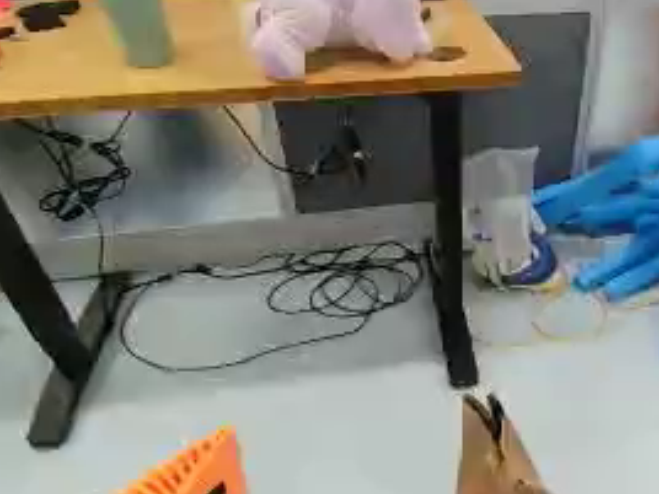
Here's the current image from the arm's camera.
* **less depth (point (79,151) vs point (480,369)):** Point (480,369)
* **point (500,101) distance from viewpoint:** 5.3 feet
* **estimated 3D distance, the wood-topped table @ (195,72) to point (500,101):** 3.0 feet
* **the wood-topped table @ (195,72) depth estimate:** 3.3 feet
